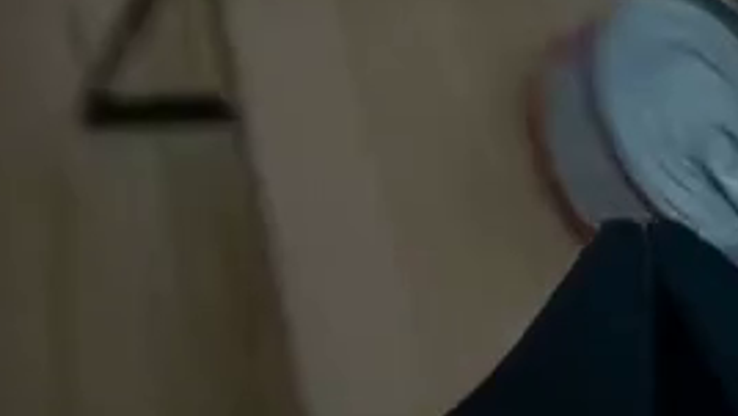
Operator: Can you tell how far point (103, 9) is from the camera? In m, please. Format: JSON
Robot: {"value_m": 0.371}
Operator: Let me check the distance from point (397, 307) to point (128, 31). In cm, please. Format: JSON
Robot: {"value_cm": 17.0}
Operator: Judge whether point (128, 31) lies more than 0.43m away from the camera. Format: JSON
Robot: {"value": false}
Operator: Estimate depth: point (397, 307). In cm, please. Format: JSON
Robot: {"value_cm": 22.3}
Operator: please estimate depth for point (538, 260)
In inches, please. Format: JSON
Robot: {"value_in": 9.6}
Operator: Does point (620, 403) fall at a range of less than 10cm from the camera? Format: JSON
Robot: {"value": true}
